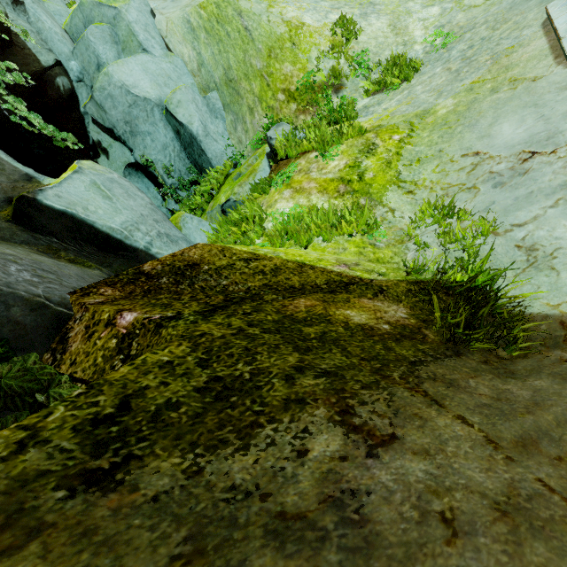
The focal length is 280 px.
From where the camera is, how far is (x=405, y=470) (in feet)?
3.28

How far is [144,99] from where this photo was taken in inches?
348

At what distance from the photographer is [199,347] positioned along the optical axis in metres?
1.31

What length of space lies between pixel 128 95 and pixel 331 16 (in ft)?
21.7

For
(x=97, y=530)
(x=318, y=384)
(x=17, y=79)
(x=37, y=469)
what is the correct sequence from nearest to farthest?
(x=97, y=530) → (x=37, y=469) → (x=318, y=384) → (x=17, y=79)

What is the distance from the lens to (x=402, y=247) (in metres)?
3.75

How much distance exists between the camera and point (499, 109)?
14.2 feet

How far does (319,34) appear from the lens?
8367mm

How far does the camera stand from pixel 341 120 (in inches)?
263

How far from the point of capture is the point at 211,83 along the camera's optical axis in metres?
9.56

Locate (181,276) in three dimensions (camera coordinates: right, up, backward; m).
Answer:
(-0.79, 0.05, -2.19)

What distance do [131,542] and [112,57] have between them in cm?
1225

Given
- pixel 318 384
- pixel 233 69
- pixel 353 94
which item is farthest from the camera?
pixel 233 69

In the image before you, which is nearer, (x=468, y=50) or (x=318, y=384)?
(x=318, y=384)

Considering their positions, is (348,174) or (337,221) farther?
(348,174)

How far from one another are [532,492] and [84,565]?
1.39 metres

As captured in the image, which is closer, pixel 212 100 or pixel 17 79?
pixel 17 79

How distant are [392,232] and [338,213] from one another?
3.06 ft

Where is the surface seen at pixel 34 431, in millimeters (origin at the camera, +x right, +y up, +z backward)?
(-797, -476, -909)

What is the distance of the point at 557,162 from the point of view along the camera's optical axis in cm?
321

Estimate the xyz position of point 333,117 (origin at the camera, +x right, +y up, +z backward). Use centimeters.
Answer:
(123, 408, -697)

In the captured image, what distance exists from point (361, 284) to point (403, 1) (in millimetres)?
10792

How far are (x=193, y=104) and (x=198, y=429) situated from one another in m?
10.3
